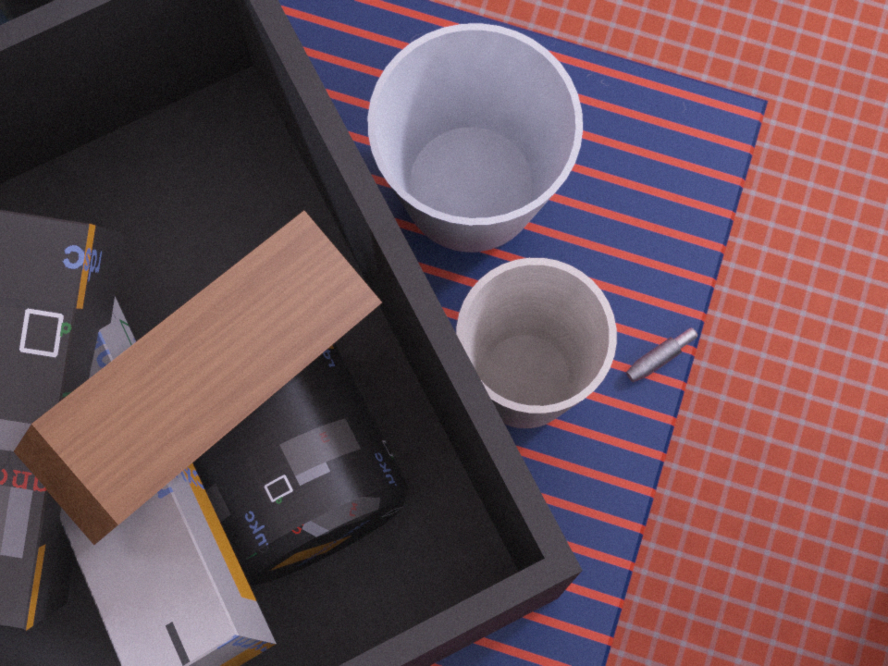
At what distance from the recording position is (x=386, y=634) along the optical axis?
709 mm

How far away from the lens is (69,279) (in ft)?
1.970

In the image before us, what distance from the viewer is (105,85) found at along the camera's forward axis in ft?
2.362

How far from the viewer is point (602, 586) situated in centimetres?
71.7

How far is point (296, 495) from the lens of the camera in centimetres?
64.0

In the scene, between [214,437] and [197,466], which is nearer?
[214,437]

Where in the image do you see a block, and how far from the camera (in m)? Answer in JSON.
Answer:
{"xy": [194, 376], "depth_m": 0.583}

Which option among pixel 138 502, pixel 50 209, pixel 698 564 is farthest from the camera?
pixel 698 564

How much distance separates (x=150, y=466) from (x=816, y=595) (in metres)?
0.961

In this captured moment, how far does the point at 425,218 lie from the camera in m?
0.690

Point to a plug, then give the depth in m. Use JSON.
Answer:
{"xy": [659, 355], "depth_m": 0.734}

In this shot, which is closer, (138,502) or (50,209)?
(138,502)

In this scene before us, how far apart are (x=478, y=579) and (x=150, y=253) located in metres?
0.214

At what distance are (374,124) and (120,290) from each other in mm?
152

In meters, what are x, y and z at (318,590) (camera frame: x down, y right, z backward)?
(0.114, -0.055, -0.713)

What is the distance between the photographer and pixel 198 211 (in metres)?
0.756

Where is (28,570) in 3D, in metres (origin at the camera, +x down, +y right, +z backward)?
(0.088, -0.155, -0.600)

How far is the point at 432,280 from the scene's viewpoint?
29.59 inches

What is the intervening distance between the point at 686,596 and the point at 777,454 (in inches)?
5.96
